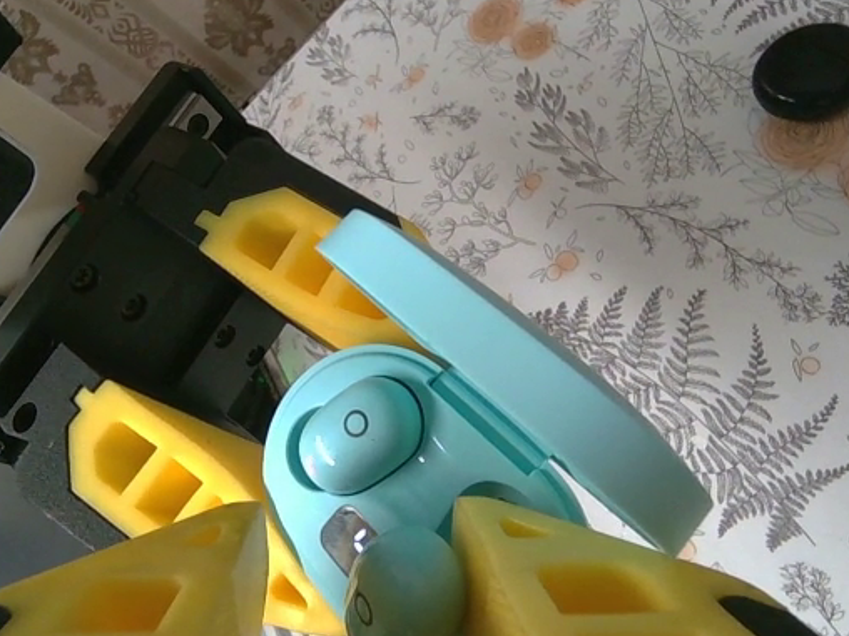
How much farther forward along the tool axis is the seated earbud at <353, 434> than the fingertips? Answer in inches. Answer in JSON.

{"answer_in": 0.5}

